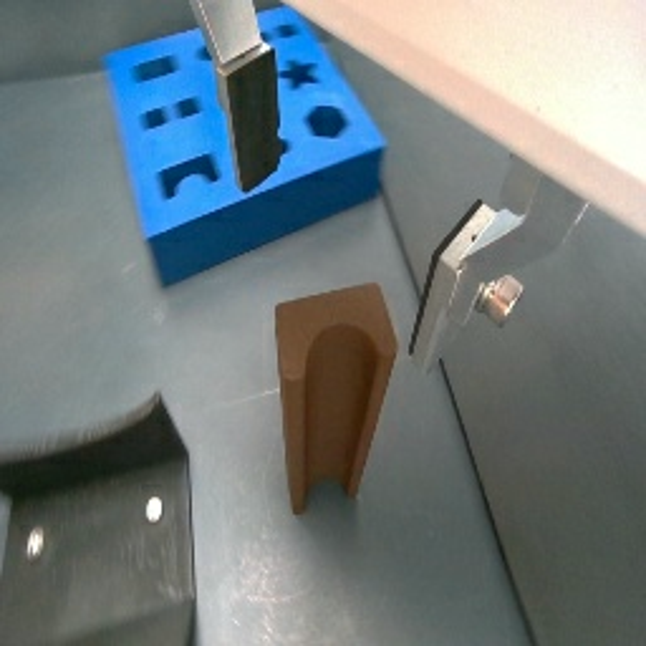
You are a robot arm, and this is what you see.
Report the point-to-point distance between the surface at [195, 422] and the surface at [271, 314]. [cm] 9 centimetres
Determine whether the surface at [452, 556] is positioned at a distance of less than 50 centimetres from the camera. yes
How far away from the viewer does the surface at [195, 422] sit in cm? 30 centimetres
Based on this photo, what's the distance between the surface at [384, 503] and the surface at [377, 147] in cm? 24 centimetres
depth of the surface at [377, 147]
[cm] 38 centimetres
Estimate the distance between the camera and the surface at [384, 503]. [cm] 28 centimetres
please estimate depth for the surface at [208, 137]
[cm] 37 centimetres
